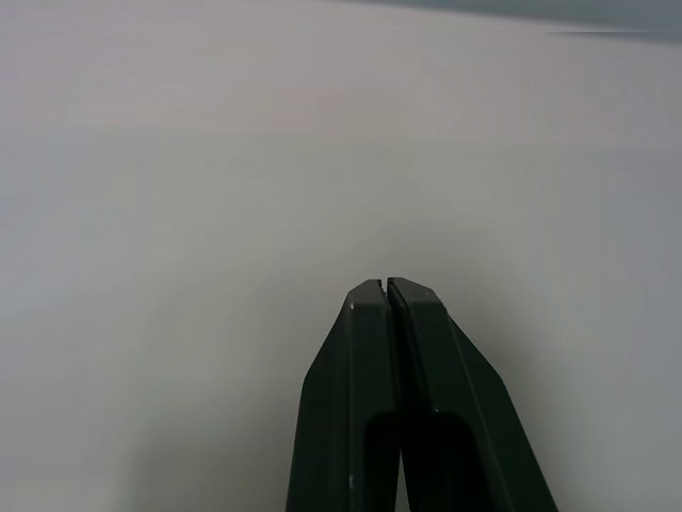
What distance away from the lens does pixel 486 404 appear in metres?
0.06

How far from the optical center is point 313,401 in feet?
0.20

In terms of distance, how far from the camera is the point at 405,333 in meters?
0.07

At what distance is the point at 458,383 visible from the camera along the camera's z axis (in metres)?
0.06

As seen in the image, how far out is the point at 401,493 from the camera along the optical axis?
0.08 metres

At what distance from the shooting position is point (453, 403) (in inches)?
2.33

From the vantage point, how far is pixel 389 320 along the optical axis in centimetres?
7.5

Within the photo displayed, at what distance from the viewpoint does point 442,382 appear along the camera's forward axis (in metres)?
0.06
